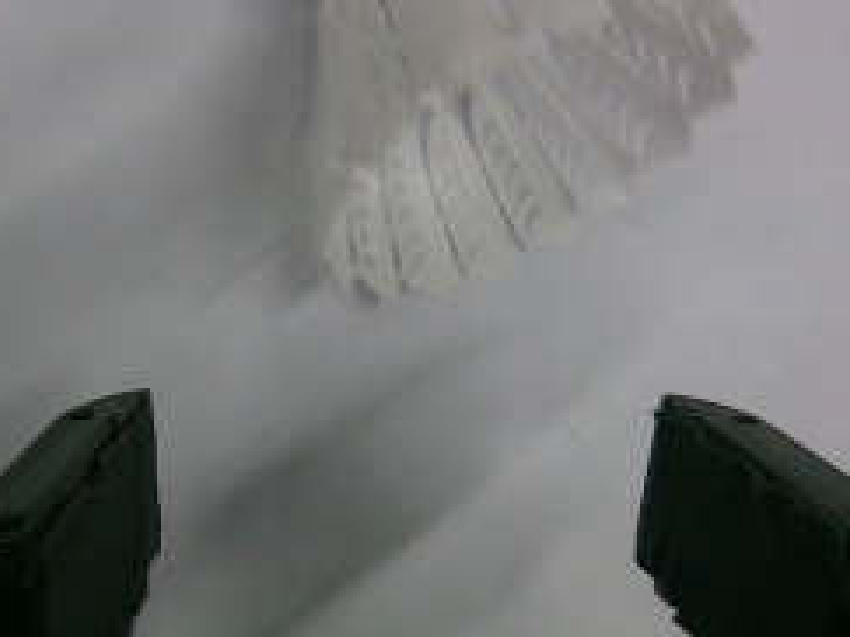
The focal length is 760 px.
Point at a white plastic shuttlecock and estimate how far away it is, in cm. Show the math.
Location: (505, 103)
Endpoints: (316, 148), (683, 148)
Size in the image = 683 - 316 = 367 px
Actual size ~ 7.0 cm
Distance from the camera = focal length * actual size / size in the image = 760 * 7.0 / 367 = 14.5 cm
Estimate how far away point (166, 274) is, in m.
0.13
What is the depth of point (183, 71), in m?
0.13
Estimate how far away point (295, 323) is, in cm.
13.4
